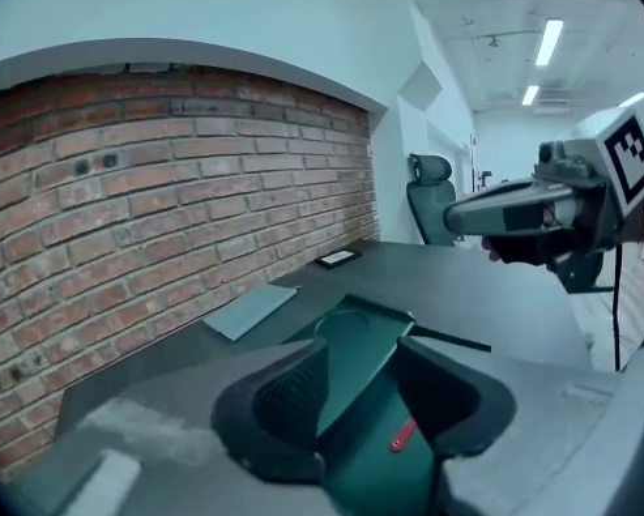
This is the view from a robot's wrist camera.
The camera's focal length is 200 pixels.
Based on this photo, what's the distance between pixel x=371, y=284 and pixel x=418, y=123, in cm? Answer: Roughly 103.8cm
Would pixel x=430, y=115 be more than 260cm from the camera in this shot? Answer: No
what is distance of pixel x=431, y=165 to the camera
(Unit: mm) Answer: Roughly 819mm
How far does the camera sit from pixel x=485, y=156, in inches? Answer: Roughly 127.3in
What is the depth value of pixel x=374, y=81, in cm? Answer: Roughly 67.3cm
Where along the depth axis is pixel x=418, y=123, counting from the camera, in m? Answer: Roughly 0.914m
